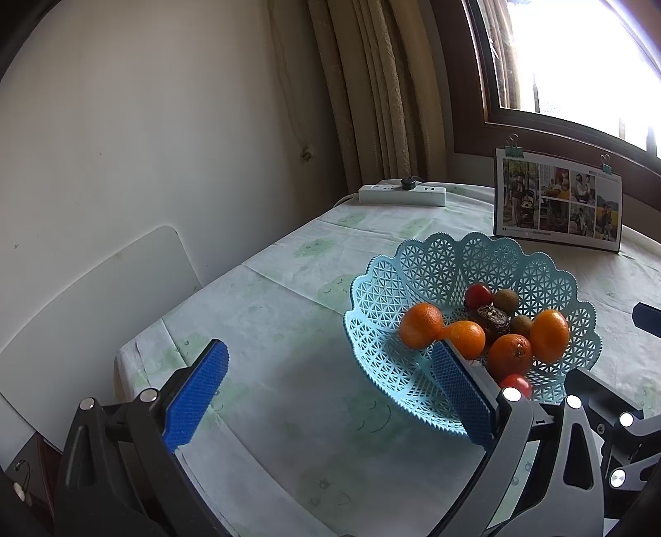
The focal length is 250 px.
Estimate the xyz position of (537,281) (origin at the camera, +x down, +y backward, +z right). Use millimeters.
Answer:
(11, -189, 208)

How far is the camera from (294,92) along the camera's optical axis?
65.0 cm

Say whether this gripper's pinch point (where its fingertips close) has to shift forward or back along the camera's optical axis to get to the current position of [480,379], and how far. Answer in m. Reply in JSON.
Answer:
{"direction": "back", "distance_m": 0.058}

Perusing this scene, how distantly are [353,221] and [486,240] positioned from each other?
0.850 feet

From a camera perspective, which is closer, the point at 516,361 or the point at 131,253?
the point at 516,361

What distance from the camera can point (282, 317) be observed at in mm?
273

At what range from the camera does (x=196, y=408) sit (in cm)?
7.4

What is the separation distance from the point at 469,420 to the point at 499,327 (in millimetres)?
144

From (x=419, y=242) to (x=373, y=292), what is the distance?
0.078 m

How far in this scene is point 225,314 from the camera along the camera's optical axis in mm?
291

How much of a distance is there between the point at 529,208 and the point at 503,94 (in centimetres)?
67.3

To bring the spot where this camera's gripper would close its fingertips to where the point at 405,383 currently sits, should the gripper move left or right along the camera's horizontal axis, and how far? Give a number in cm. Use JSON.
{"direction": "right", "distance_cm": 5.5}

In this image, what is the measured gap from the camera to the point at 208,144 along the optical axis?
541 mm

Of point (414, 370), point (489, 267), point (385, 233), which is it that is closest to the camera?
point (414, 370)

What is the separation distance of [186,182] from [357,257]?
476mm

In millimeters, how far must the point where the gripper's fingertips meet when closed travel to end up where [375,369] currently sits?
52

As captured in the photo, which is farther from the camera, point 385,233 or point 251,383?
point 385,233

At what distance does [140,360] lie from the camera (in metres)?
0.238

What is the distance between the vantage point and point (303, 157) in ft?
2.506

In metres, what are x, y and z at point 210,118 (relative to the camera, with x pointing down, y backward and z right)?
(-0.393, -0.519, -0.302)

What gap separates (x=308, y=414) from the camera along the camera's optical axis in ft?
0.568

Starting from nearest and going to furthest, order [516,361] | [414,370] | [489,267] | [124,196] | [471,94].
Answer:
[516,361], [414,370], [489,267], [124,196], [471,94]

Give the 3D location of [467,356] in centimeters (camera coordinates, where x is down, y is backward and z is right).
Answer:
(6.3, -16.0, 10.3)

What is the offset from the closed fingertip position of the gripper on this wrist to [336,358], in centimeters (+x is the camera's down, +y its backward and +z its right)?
(4.2, -8.5, 0.8)

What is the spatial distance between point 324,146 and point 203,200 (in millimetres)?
446

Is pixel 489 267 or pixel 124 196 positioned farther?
pixel 124 196

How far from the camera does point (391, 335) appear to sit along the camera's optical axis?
20.9 centimetres
